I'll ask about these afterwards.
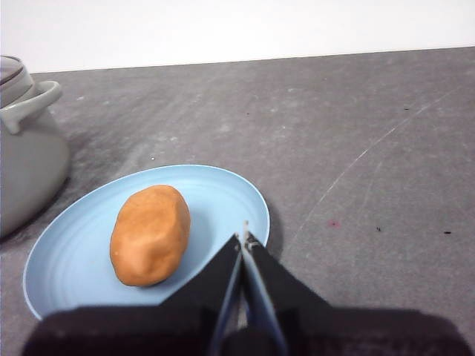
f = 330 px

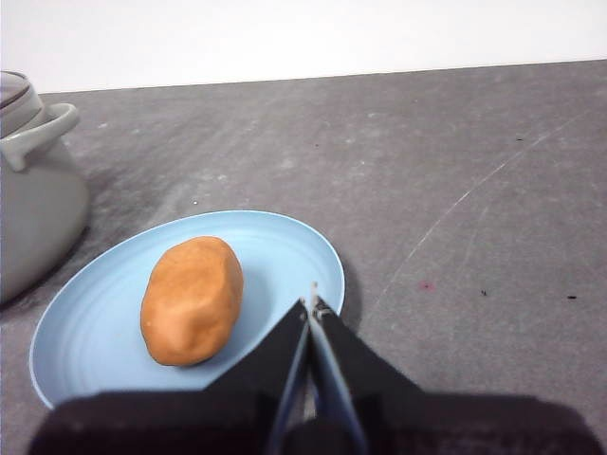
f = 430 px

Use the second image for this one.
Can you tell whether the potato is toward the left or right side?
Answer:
Left.
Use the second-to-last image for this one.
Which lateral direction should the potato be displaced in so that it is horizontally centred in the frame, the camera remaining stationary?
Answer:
Right.
